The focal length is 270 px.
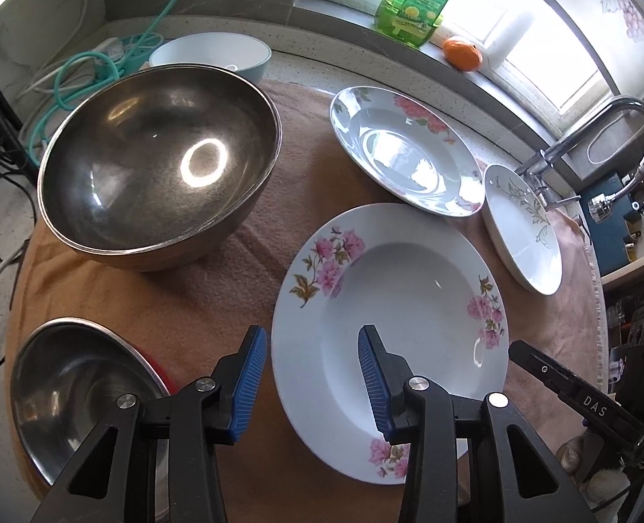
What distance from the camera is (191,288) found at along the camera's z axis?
0.160 m

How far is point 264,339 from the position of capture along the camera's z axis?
11.3cm

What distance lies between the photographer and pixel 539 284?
0.851 feet

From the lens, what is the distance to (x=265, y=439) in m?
0.141

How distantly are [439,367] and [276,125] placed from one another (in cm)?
19.9

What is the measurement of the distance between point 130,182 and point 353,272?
156 millimetres

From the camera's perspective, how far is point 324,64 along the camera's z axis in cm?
36.0

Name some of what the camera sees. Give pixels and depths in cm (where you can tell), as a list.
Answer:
- large steel bowl (159, 166): 14.3 cm
- small steel bowl (74, 388)
- pale blue bowl (210, 53): 19.5 cm

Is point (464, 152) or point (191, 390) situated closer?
point (191, 390)

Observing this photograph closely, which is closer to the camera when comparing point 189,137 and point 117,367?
point 117,367

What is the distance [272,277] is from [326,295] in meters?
0.039

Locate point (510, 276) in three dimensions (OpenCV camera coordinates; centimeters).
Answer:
(21.4, 1.7, 25.6)

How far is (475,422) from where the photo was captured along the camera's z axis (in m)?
0.062

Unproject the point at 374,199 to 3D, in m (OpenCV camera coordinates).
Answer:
(0.045, -0.053, 0.228)

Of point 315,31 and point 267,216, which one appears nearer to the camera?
point 267,216

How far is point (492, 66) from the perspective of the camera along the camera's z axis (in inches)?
15.46

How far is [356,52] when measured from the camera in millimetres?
337

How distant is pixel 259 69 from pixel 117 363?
230 mm
